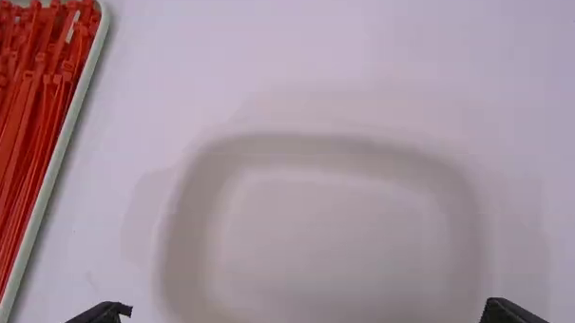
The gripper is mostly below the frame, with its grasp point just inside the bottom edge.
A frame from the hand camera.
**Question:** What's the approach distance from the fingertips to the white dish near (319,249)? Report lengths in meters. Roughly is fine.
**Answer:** 0.13 m

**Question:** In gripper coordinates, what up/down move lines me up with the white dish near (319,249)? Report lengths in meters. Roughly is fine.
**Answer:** Down 0.07 m

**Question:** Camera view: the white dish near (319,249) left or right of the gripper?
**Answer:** Right

